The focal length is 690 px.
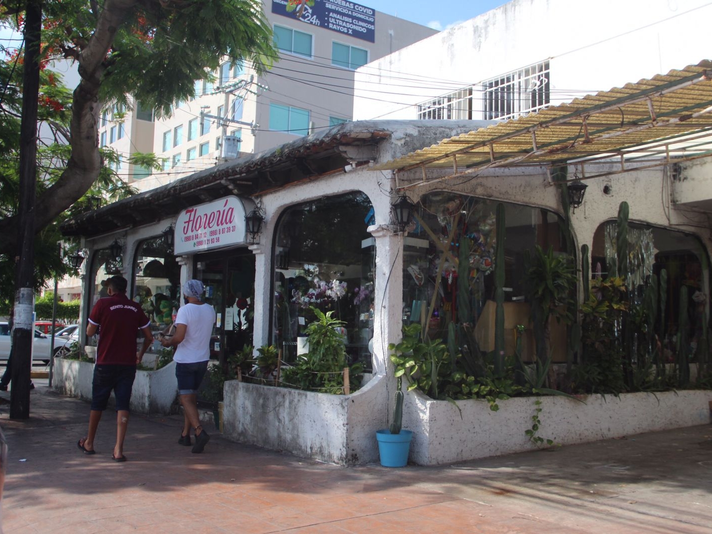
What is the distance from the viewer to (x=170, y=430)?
8930mm

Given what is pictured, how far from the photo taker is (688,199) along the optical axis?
9937 millimetres

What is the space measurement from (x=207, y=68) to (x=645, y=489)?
27.2 feet

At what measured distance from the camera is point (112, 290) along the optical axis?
7.31 metres

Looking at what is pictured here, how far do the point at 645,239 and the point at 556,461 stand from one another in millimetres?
4495

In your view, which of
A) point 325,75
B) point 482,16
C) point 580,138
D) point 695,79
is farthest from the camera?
point 325,75

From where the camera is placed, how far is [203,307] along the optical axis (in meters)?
7.66

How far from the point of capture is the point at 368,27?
33.9 m

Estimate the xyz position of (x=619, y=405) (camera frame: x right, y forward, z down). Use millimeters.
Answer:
(3262, 8492, 1718)

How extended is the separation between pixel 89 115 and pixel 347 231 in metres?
4.34

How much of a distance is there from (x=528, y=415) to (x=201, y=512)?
12.7ft

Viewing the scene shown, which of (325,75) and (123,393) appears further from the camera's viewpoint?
(325,75)

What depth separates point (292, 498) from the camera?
5689mm

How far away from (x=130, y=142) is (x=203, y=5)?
1216 inches

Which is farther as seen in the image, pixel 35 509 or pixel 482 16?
pixel 482 16

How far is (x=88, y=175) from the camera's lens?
10.5m

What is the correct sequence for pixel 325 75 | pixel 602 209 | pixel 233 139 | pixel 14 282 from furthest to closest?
pixel 325 75 → pixel 233 139 → pixel 14 282 → pixel 602 209

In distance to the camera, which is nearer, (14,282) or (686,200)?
(686,200)

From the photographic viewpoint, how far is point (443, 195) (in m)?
7.87

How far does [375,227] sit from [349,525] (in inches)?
133

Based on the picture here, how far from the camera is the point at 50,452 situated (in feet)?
24.1

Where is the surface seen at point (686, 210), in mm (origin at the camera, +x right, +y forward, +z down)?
(4977, 10295, -848)

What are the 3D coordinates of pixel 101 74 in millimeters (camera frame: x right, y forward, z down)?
(-3514, 9543, -2665)
